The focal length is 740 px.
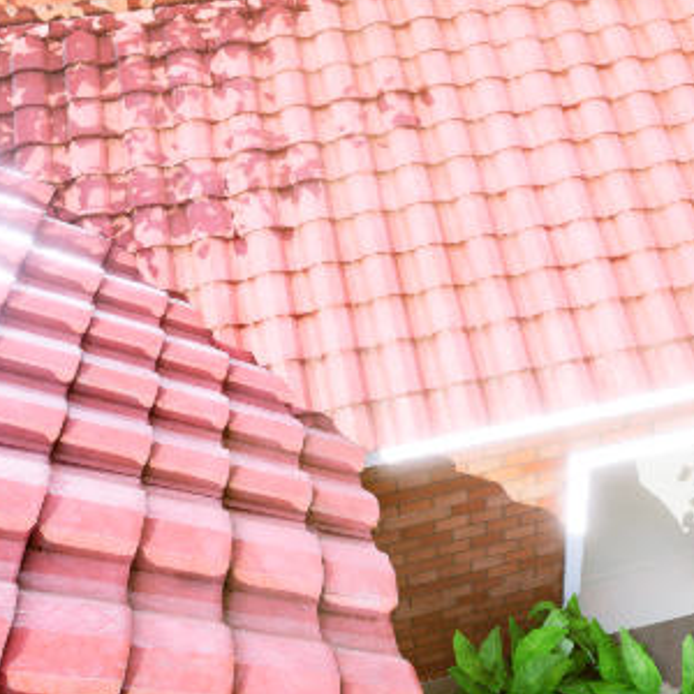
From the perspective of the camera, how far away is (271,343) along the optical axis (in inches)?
173

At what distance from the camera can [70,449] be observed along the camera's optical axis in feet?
10.7

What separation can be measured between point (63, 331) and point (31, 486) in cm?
108

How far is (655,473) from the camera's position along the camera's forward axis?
25.2ft

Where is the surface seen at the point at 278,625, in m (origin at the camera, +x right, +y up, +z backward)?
(-0.26, -1.09, -3.15)

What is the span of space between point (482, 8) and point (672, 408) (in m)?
3.08

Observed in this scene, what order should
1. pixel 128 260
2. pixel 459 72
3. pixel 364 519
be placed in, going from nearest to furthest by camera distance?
pixel 364 519, pixel 128 260, pixel 459 72

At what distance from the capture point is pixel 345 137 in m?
4.70

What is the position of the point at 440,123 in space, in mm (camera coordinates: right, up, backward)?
(630, 1493, -4739)

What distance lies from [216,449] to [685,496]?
18.4 ft

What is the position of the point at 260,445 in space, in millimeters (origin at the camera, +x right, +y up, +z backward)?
(-429, -480, -3920)

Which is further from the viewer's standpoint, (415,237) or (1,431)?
(415,237)

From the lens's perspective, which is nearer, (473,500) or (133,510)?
(133,510)

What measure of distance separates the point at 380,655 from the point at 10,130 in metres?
3.81

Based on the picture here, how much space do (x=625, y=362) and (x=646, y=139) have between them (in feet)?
5.08

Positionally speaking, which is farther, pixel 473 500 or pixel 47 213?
pixel 473 500

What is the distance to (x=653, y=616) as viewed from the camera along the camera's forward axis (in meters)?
6.49

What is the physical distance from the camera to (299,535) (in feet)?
11.4

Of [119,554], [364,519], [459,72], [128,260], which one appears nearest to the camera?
[119,554]

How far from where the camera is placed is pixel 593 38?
495 centimetres

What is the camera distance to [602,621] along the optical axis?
653 centimetres

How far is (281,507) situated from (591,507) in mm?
4763

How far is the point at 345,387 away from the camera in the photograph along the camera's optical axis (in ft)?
14.2
